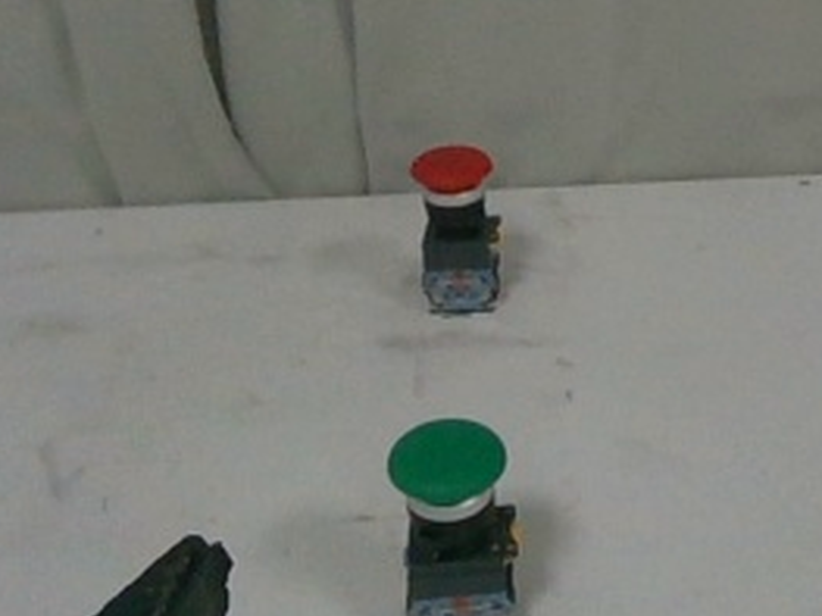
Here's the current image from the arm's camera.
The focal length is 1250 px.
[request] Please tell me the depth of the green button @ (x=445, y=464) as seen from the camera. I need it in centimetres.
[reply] About 40.2 centimetres from the camera.
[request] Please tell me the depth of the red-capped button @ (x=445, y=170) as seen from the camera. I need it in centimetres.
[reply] About 57.7 centimetres from the camera.
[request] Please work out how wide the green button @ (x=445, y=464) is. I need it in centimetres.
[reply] Something like 3.7 centimetres.
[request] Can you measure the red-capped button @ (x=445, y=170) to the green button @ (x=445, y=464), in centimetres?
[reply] Straight line: 20.7 centimetres.
